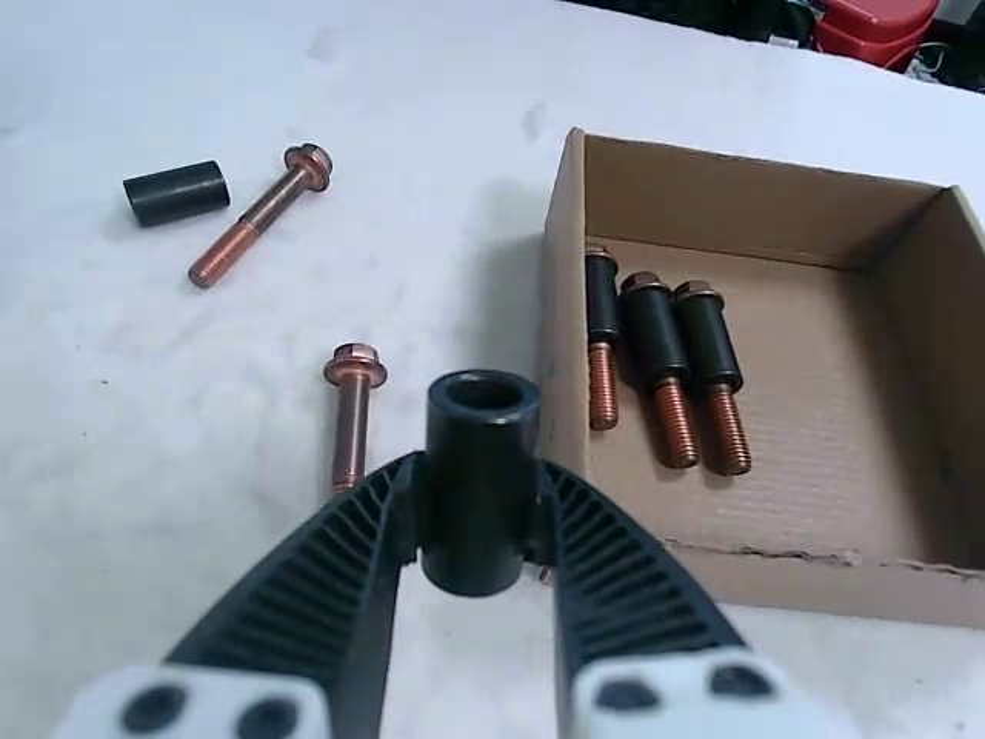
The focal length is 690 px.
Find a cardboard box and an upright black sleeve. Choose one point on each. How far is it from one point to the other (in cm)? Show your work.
Cardboard box: pixel (862, 424), depth ~ 28.7 cm
Upright black sleeve: pixel (480, 470), depth ~ 11.9 cm
Difference in the image plane ~ 15.1 cm
Depth difference = 28.7 - 11.9 = 16.8 cm
Total distance = sqrt(difference in the image plane**2 + depth difference**2) = sqrt(15.1**2 + 16.8**2) = 22.6 cm
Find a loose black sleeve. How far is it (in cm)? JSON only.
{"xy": [177, 191], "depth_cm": 28.5}
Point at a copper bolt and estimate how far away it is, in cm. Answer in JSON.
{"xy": [351, 417], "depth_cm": 24.2}
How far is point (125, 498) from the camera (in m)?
0.221
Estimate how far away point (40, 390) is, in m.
0.238
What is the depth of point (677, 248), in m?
0.330
